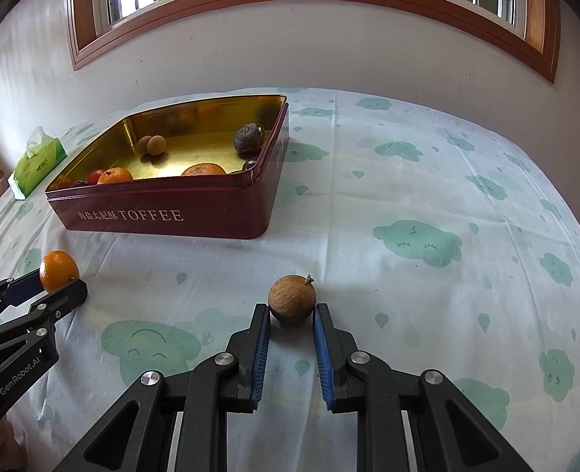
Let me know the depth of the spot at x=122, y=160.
The spot at x=122, y=160 appears at a camera distance of 27.0 centimeters.
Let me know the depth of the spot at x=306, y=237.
The spot at x=306, y=237 appears at a camera distance of 16.6 centimeters.
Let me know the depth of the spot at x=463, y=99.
The spot at x=463, y=99 appears at a camera distance of 42.9 centimeters.
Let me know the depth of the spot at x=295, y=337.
The spot at x=295, y=337 appears at a camera distance of 11.9 centimeters.
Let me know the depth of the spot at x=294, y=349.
The spot at x=294, y=349 appears at a camera distance of 11.5 centimeters.
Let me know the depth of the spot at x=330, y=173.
The spot at x=330, y=173 appears at a camera distance of 21.9 centimeters.
